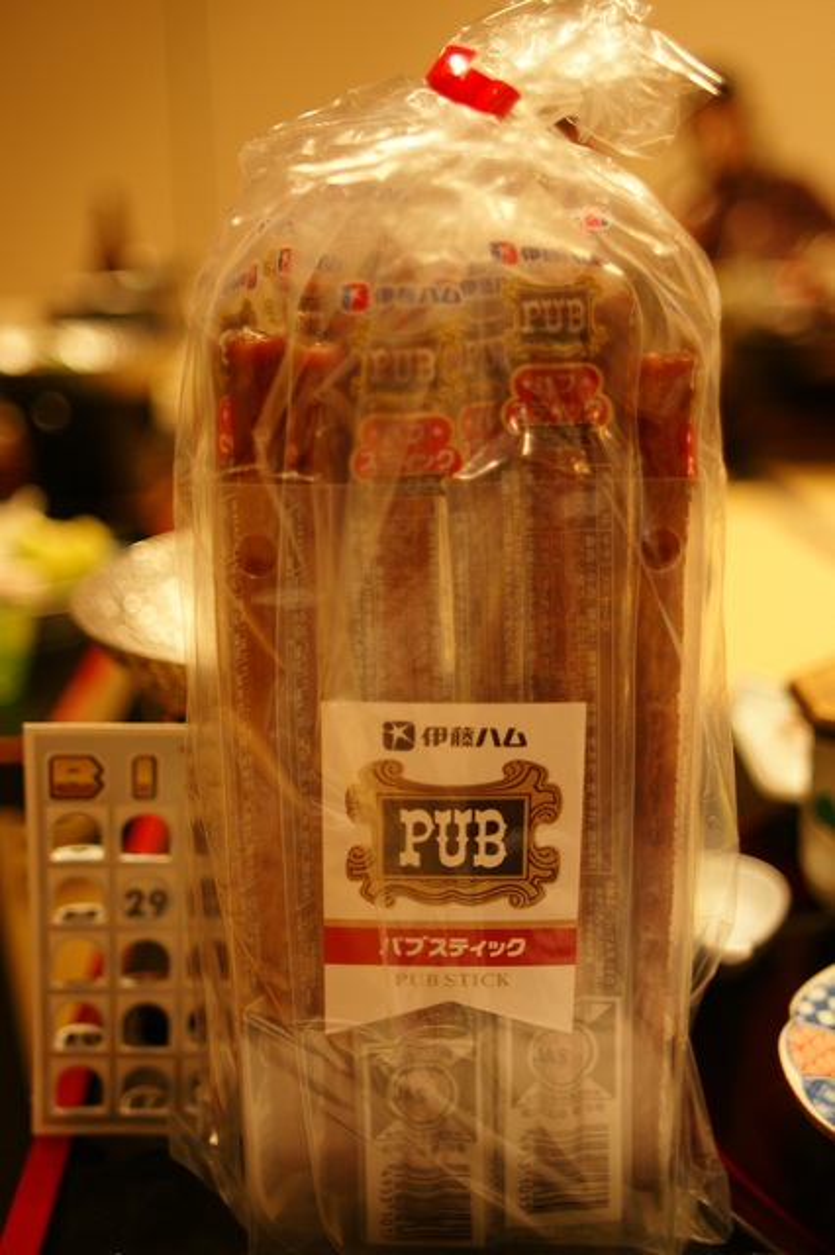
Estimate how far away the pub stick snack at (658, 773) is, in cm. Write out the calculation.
Endpoints: (669, 355), (648, 1191)
Physical size ~ 18.8 cm
Size in pixels = sqrt((669 - 648)**2 + (1191 - 355)**2) = 836 px
Focal length ~ 1460 px
Distance = focal length * physical size / size in pixels = 1460 * 18.8 / 836 = 32.8 cm
